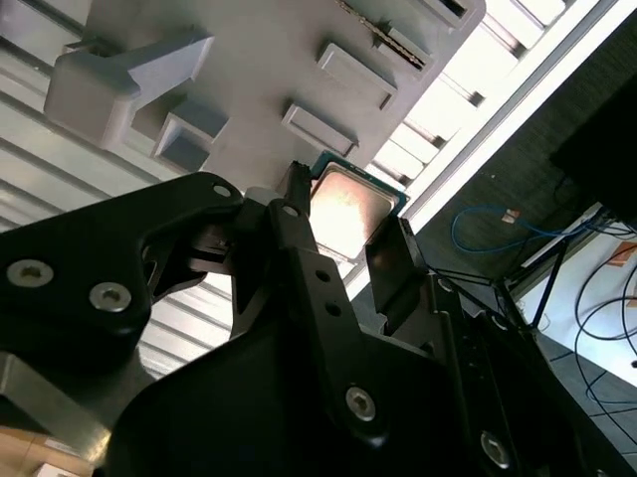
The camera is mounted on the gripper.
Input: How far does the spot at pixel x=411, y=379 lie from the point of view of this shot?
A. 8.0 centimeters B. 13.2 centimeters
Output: A.
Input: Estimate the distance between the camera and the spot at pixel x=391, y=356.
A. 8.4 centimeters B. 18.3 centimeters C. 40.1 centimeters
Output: A.
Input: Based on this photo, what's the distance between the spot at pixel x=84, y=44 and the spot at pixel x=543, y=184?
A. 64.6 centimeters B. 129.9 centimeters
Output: B.
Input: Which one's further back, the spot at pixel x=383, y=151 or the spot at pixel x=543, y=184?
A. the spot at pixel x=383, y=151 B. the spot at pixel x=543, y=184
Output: B.
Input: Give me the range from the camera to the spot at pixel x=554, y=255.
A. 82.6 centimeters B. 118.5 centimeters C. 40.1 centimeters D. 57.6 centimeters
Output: B.
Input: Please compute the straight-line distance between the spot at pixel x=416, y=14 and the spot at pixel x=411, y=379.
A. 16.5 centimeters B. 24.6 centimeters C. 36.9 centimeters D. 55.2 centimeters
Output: B.
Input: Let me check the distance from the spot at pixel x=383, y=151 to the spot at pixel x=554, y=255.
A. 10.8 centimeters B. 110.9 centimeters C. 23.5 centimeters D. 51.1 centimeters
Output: B.
